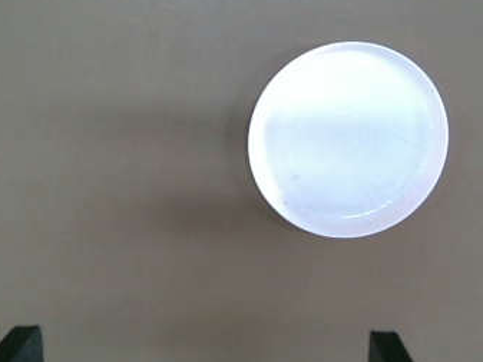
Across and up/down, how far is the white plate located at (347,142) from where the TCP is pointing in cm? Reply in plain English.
Translate 10.8 centimeters to the right and 1.8 centimeters up.
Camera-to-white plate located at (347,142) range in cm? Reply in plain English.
Somewhere near 52.1 centimeters.
